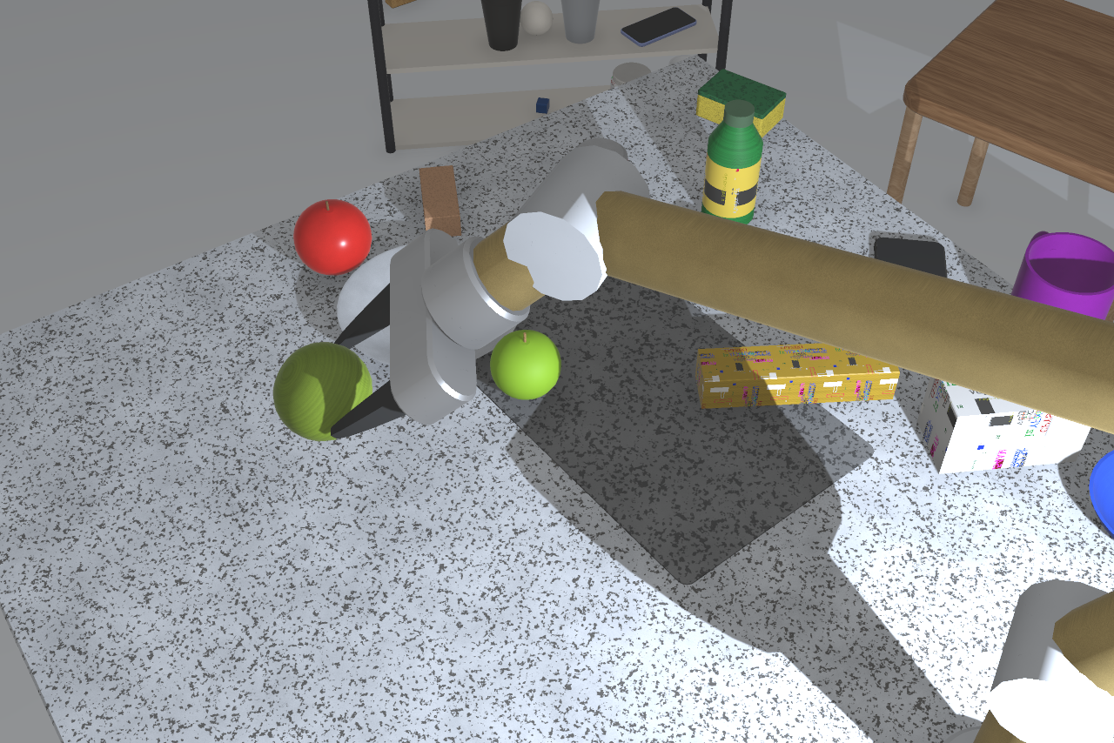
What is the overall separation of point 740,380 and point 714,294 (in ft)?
1.32

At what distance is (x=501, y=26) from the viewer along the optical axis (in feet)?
8.24

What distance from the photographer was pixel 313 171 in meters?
2.61

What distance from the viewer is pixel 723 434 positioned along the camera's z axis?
1.16 metres

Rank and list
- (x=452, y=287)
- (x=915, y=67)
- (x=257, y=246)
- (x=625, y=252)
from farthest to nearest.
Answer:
(x=915, y=67) > (x=257, y=246) > (x=452, y=287) > (x=625, y=252)

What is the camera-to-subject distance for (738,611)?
103.1cm

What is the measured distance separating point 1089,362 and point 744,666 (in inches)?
17.50

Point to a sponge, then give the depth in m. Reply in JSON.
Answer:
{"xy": [741, 90], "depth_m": 1.471}

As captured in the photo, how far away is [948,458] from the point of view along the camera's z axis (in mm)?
1112

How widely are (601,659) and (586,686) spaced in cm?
2.7

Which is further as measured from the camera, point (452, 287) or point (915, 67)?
point (915, 67)

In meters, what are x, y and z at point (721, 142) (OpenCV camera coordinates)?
(0.166, -0.230, 1.292)

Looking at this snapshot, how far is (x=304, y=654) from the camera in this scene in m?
1.01

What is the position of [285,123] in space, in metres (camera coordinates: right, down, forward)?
(-0.574, -0.524, 2.723)

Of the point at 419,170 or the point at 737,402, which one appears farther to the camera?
the point at 419,170

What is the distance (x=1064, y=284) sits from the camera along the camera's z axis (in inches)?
47.97

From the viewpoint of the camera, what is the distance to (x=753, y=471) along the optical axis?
1.13 meters

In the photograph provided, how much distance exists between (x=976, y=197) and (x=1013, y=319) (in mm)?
1997
